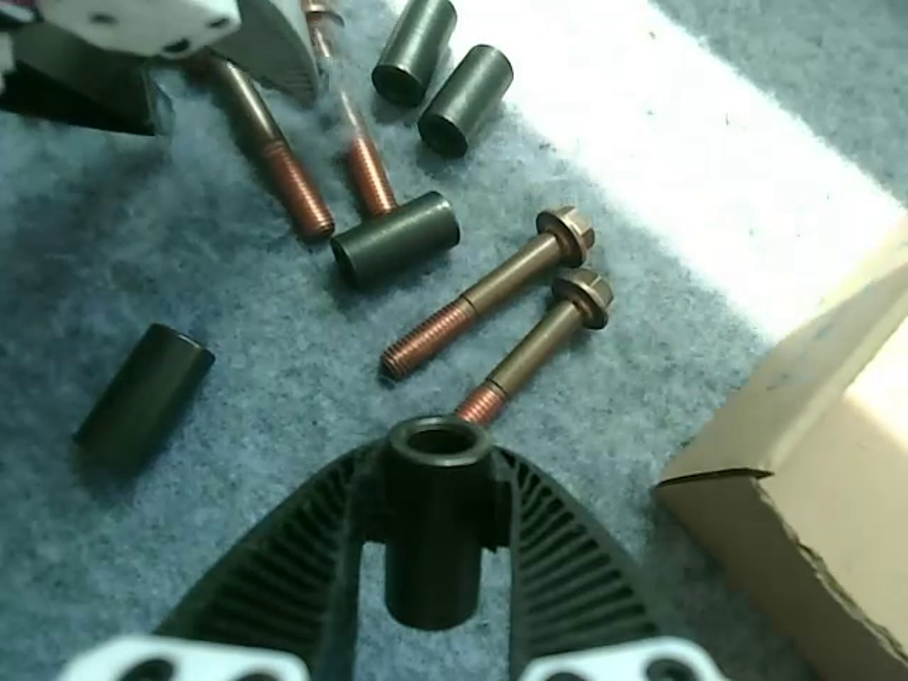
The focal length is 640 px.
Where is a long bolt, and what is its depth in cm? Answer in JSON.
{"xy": [565, 237], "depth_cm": 19.1}
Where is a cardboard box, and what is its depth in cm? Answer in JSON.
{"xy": [789, 485], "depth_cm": 19.4}
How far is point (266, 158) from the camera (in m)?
0.192
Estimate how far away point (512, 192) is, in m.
0.208
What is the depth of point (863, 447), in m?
0.203
